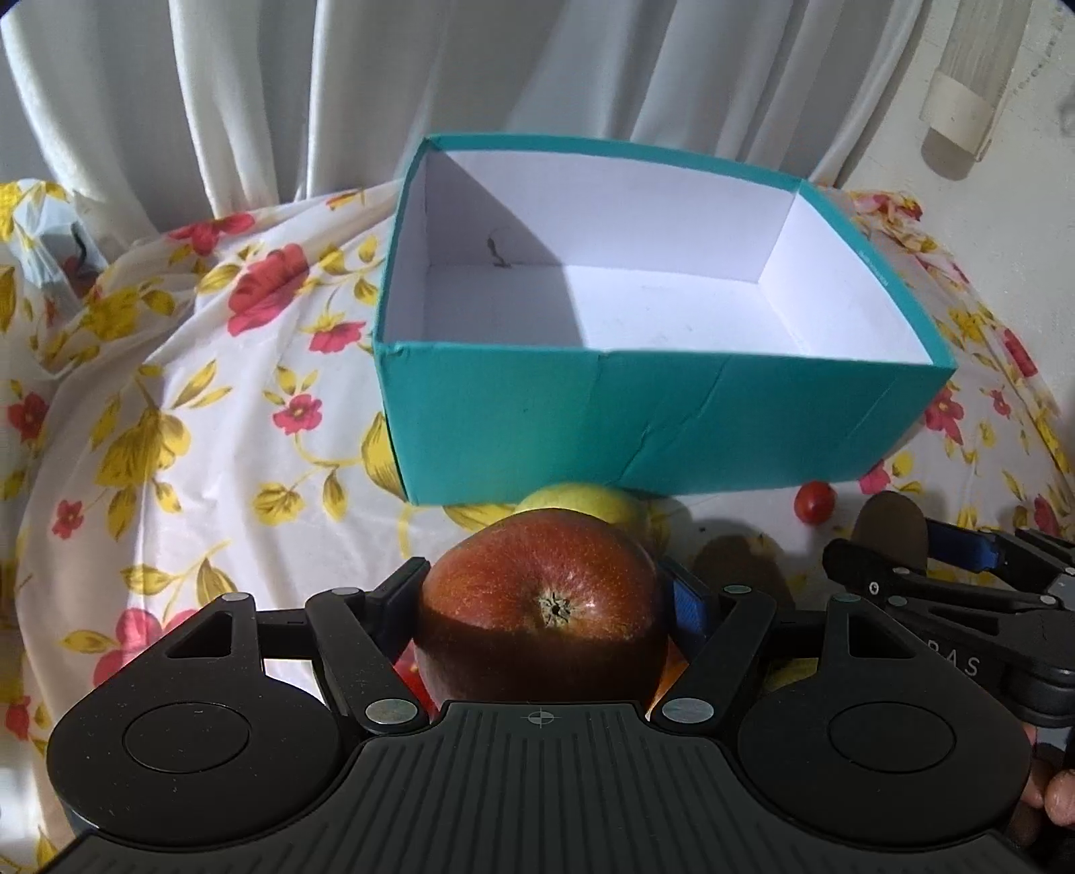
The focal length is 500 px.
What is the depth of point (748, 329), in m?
0.355
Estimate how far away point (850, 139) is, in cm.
52.2
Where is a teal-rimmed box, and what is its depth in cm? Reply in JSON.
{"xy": [591, 310], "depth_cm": 34.4}
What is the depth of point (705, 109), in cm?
45.8
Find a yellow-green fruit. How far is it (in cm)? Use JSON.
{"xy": [603, 502], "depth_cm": 19.6}
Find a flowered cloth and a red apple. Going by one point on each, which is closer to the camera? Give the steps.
Flowered cloth: pixel (195, 435), depth: about 25.4 cm
Red apple: pixel (546, 605), depth: about 10.3 cm
Depths: 10.3 < 25.4
Closer to the camera: red apple
